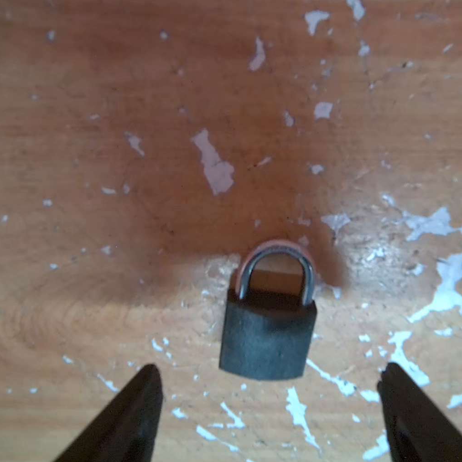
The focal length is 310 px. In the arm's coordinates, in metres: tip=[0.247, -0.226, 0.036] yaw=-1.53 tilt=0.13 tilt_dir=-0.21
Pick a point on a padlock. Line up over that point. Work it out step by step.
Padlock: pixel (268, 324)
Spot straight below the gripper: (264, 345)
Offset right in the picture: about 0.001 m
Offset up in the picture: about 0.009 m
Picture right, in the arm's axes = (cos(yaw), sin(yaw)) = (cos(-1.53), sin(-1.53)) = (0.041, -0.999)
Picture up, in the arm's axes = (-sin(yaw), cos(yaw)) = (0.999, 0.041)
Move = offset right * picture right + offset up * picture up = 0.001 * (0.041, -0.999) + 0.009 * (0.999, 0.041) = (0.009, -0.001) m
Target = tip + move = (0.247, -0.226) + (0.009, -0.001) = (0.256, -0.227) m
Length of the move = sqrt(0.009^2 + (-0.001)^2) = 0.009 m
Lined up before the move (within 0.02 m)? 0.009 < 0.02, so yes
